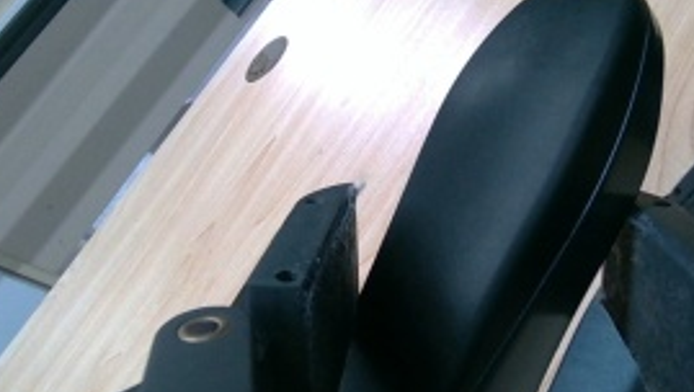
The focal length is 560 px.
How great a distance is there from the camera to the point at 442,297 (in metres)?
0.083

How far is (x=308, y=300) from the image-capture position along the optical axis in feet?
0.244

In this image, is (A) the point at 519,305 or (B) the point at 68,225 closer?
(A) the point at 519,305

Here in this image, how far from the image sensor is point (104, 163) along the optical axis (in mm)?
1461

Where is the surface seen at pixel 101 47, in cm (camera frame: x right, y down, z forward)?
(-56.0, -34.4, 138.8)

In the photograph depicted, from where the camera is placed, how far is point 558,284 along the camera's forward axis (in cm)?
7.7

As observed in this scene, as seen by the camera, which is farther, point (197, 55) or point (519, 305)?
point (197, 55)

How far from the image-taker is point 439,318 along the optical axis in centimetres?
8.1

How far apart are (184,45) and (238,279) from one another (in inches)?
50.68

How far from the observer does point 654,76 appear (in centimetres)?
7.5

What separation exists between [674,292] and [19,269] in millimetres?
1533

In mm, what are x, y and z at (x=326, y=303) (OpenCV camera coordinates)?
(-3, 15, 81)

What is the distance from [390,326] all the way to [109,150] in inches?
58.85

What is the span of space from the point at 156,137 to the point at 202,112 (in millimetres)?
1072

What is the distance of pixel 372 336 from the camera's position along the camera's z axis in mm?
92

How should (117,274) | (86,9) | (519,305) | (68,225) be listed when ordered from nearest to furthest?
(519,305) → (117,274) → (86,9) → (68,225)

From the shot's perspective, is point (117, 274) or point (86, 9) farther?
point (86, 9)

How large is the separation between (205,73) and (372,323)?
60.90 inches

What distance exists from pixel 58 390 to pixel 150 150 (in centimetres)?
118.1

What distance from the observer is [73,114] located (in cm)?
139.0

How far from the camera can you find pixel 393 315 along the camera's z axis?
0.090m

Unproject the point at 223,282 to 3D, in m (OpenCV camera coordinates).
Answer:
(-0.071, 0.051, 0.342)

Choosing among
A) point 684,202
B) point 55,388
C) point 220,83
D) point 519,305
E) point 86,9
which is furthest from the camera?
point 86,9
